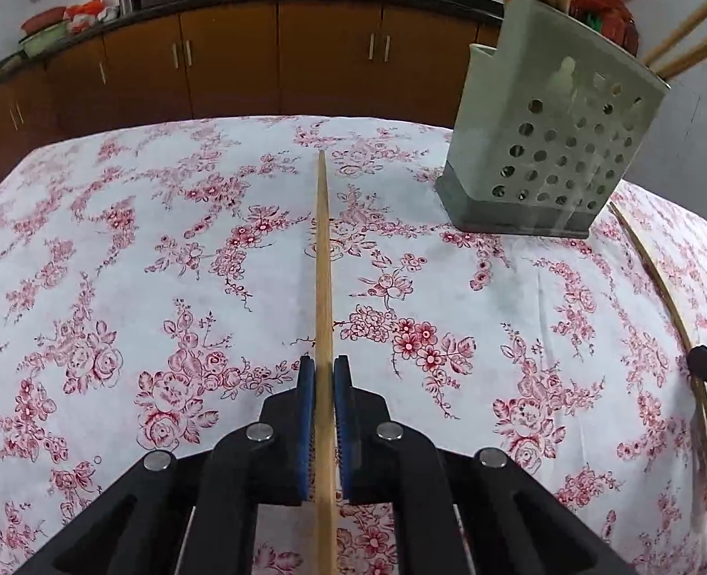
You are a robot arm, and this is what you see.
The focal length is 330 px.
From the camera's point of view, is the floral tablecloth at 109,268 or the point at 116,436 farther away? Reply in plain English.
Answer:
Ranking the point at 116,436 and the floral tablecloth at 109,268 by depth, the farther comes out as the floral tablecloth at 109,268.
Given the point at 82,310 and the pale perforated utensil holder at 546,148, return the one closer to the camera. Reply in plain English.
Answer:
Between the point at 82,310 and the pale perforated utensil holder at 546,148, the one more in the foreground is the point at 82,310.
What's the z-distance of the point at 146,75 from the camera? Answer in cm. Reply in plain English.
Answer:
The depth of the point at 146,75 is 93.4 cm.
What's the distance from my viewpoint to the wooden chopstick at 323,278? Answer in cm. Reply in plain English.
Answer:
The range from the camera to the wooden chopstick at 323,278 is 15.2 cm.
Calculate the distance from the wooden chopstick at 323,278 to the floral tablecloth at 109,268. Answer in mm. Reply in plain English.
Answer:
From the wooden chopstick at 323,278 to the floral tablecloth at 109,268 it is 119 mm.
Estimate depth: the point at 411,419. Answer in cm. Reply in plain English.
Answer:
The distance between the lens and the point at 411,419 is 11.9 cm.
